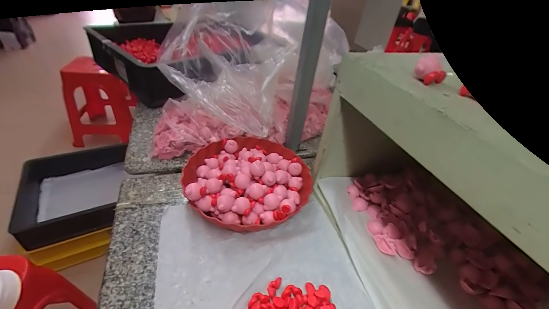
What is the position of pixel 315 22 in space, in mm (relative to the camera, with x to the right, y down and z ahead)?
(74, -239, 466)

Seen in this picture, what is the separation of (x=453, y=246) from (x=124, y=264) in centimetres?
53.9

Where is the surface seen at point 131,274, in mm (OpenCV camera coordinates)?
(-210, 176, 375)

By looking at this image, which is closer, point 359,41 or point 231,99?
point 231,99

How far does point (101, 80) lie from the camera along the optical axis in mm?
1628

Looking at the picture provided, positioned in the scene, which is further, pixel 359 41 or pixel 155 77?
pixel 359 41

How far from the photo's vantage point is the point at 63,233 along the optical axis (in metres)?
0.990

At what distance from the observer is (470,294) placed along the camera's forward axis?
15.15 inches

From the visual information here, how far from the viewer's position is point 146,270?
38.2 cm

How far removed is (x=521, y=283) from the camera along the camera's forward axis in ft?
1.268

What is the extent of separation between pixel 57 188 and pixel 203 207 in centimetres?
124.4

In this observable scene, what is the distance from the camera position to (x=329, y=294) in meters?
0.379

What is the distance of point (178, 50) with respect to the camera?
2.101 ft

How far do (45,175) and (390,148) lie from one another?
4.926ft

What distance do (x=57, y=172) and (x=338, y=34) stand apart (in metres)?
1.406

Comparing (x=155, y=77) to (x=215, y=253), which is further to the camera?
(x=155, y=77)

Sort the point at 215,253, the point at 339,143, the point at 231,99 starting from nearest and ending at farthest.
the point at 215,253 < the point at 339,143 < the point at 231,99

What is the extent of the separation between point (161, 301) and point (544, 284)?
1.902ft

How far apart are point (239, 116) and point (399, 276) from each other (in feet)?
1.286

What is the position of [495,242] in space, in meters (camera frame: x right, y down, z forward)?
(0.378, 0.150, 0.438)

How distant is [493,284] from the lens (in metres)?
0.388

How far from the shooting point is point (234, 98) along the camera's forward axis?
54.0 centimetres

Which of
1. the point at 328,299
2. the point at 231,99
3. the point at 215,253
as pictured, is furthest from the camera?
the point at 231,99
